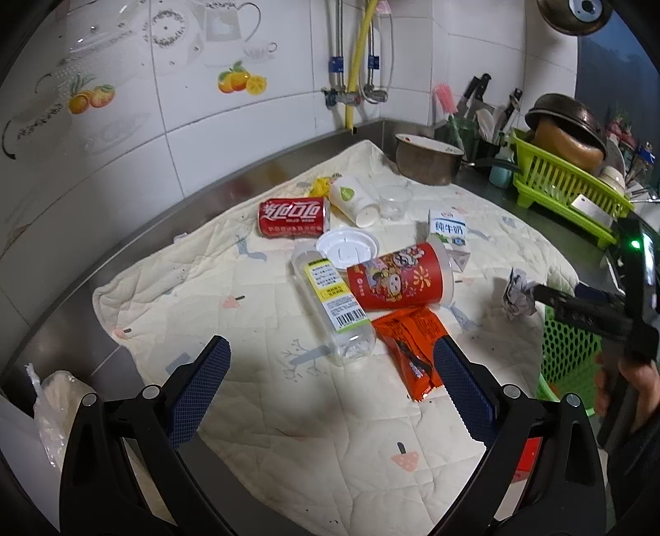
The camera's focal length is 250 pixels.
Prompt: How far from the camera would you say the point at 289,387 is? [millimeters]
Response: approximately 241 millimeters

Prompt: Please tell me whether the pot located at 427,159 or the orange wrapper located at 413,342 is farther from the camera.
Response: the pot

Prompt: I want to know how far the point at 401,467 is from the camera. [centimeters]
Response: approximately 17.4 centimeters

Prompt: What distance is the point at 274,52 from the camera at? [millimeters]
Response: approximately 320 millimeters

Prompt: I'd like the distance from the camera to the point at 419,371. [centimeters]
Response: approximately 22.4 centimeters

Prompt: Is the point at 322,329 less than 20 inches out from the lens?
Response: yep

